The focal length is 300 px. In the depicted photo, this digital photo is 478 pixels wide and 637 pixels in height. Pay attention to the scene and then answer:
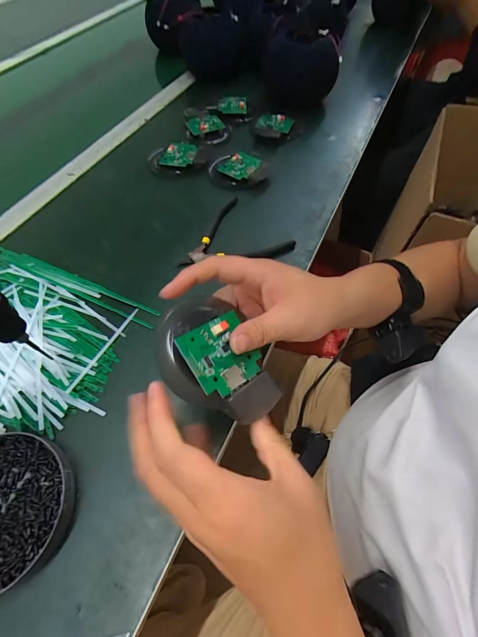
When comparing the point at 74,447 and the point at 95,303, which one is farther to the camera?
the point at 95,303

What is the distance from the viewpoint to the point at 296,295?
9.67 inches

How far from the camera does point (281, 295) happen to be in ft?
0.81

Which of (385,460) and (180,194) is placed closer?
(385,460)

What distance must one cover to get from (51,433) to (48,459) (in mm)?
30

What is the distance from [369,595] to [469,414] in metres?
0.15

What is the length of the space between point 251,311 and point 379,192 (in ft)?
2.61

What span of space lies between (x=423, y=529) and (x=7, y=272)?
0.51m

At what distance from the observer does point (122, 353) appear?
33.0 cm

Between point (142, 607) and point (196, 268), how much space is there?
9.88 inches

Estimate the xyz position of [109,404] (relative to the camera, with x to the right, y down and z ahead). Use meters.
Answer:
(-0.127, 0.084, 0.298)

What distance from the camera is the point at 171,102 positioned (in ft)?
2.07

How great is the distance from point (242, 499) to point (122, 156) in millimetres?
559

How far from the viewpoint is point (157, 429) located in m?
0.18

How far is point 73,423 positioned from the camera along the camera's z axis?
0.945ft

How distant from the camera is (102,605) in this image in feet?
0.73

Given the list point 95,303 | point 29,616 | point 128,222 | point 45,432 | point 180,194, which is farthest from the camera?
point 180,194

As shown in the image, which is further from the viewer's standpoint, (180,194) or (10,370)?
(180,194)

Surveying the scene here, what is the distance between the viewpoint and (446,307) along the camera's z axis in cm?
38.7

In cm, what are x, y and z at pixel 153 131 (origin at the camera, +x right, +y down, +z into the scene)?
(-16.2, -35.3, 57.6)

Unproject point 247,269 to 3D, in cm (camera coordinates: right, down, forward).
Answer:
(0.7, -3.9, 24.1)

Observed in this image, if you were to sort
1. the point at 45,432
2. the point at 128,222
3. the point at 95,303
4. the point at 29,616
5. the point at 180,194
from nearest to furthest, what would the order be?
the point at 29,616, the point at 45,432, the point at 95,303, the point at 128,222, the point at 180,194

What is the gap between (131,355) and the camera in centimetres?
32.9
